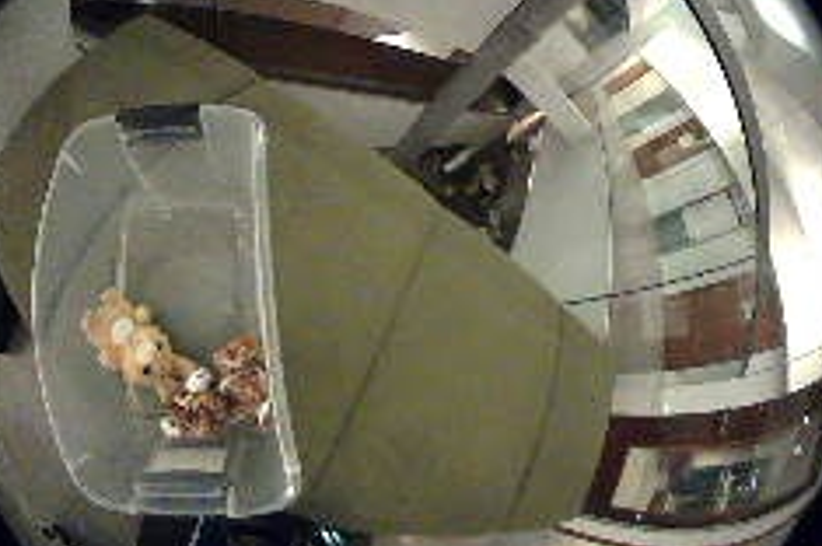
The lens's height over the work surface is 46.7 centimeters.
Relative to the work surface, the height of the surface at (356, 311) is 0.0 centimeters.
